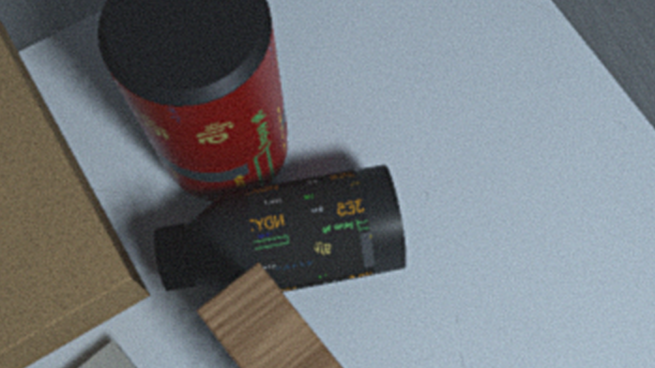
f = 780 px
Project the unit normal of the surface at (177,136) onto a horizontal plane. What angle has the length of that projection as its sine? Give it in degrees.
90

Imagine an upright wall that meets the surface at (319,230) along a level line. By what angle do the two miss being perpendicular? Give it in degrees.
16

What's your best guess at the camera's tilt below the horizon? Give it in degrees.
71

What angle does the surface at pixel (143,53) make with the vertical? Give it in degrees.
90

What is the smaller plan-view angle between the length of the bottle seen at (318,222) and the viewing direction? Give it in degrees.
80

